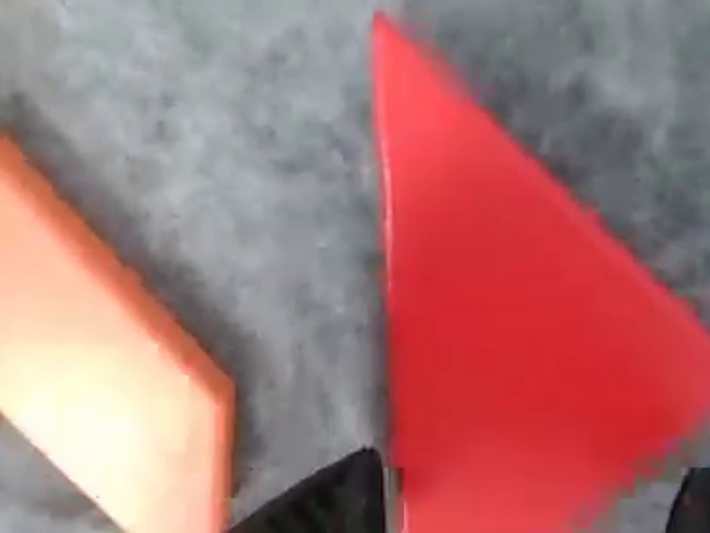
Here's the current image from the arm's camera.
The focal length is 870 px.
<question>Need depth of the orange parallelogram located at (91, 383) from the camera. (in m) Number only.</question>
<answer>0.123</answer>
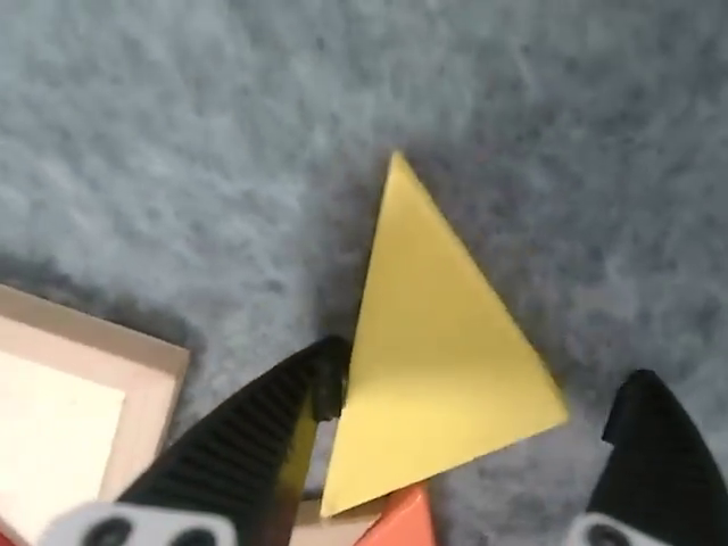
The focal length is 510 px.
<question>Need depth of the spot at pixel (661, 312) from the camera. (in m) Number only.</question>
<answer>0.105</answer>
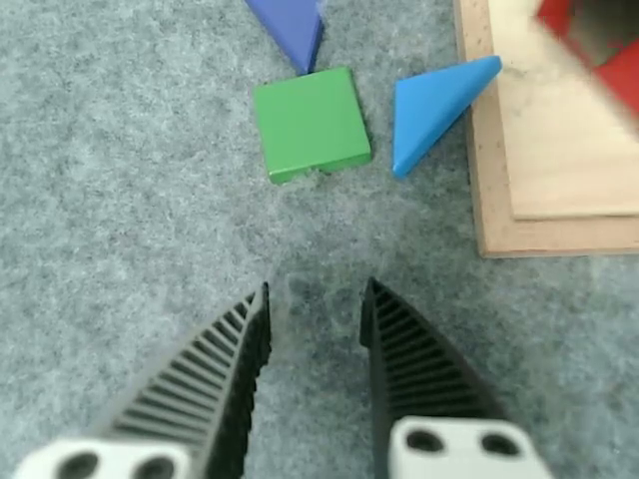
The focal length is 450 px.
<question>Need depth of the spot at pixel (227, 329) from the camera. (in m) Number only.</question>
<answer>0.110</answer>
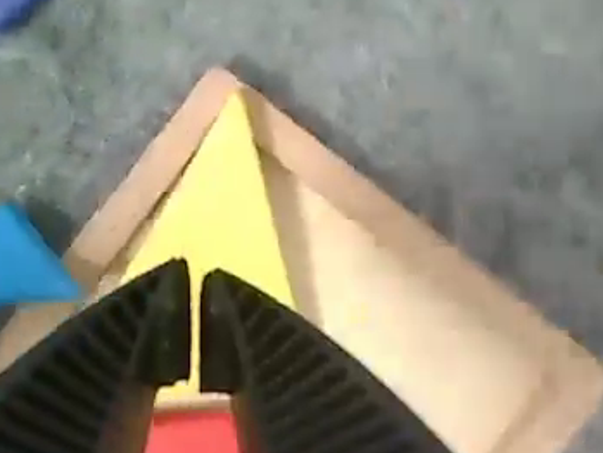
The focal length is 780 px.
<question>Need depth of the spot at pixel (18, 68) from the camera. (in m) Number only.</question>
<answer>0.192</answer>
